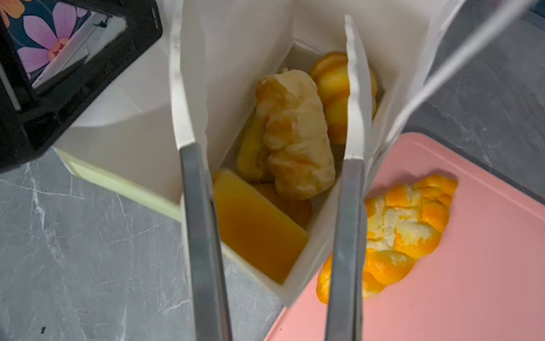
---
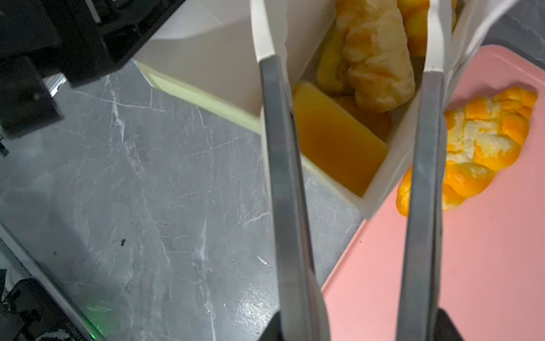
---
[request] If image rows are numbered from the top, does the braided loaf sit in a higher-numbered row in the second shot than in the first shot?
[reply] no
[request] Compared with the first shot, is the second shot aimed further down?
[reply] yes
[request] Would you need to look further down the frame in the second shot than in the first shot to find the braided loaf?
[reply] no
